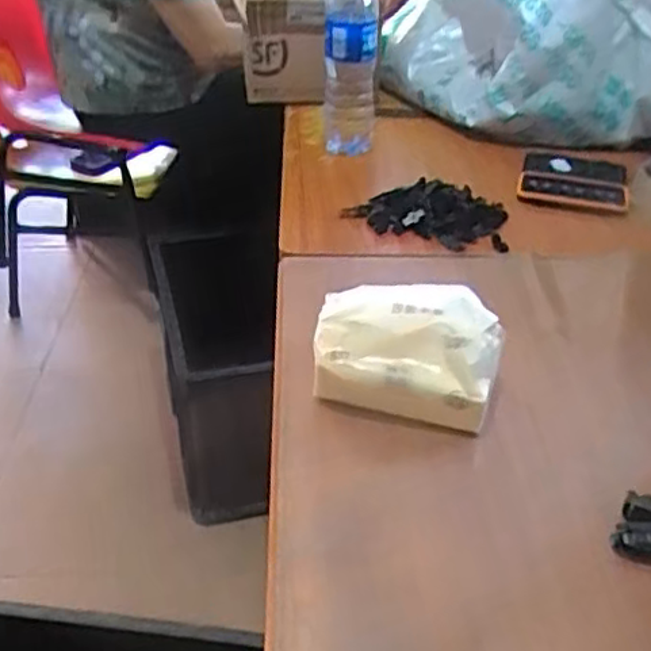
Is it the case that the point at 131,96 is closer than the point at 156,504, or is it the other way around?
the point at 156,504

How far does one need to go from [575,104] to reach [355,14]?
33.3 cm

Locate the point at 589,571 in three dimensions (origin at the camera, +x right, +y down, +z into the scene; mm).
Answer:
(170, 159, 508)

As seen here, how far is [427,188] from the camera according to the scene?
938mm

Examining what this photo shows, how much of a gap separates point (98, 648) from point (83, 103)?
97.4cm

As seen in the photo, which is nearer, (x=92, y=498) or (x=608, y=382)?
(x=608, y=382)

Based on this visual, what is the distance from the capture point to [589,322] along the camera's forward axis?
0.751m

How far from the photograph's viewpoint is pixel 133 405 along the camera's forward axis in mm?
1531

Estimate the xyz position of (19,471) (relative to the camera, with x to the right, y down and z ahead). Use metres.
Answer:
(-0.589, 0.281, 1.530)

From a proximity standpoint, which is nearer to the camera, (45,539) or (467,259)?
(467,259)

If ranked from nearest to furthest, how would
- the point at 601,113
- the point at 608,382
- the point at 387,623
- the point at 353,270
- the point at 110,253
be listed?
the point at 387,623 < the point at 608,382 < the point at 353,270 < the point at 601,113 < the point at 110,253

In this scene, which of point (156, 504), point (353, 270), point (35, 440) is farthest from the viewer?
point (35, 440)

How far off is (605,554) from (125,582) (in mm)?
995

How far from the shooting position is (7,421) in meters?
1.570

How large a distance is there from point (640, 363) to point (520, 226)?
269 mm

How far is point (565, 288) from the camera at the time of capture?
80.4 centimetres

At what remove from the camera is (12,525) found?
1.494 metres

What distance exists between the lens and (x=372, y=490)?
55.2 centimetres

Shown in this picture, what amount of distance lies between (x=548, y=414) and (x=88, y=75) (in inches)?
46.83

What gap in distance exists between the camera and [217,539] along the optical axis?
4.334ft

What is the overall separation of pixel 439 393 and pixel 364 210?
36.7 centimetres

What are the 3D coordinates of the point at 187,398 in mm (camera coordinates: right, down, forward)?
(-212, 112, 1217)

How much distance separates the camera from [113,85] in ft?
4.893
